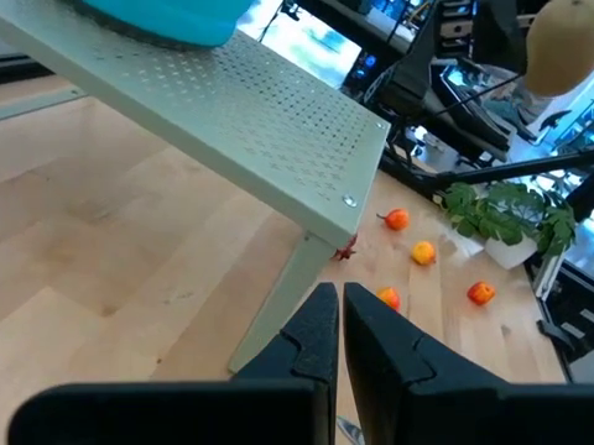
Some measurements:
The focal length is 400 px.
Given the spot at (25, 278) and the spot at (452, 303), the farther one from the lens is the spot at (452, 303).
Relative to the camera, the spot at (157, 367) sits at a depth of 264 millimetres.
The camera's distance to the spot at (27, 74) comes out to 433 millimetres.
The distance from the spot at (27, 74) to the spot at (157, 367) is 366 millimetres.
